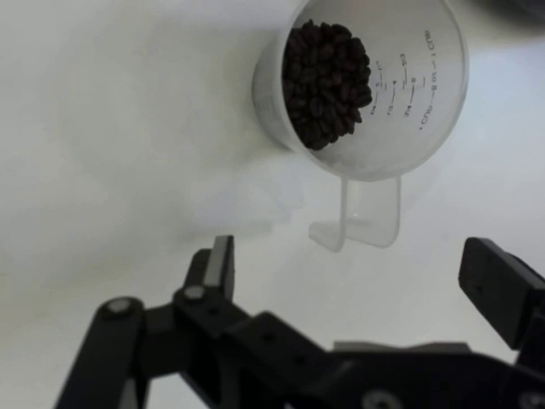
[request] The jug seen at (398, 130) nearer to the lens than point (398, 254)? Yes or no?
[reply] yes
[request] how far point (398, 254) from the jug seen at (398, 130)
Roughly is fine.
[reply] 108 millimeters
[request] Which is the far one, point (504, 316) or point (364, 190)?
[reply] point (364, 190)
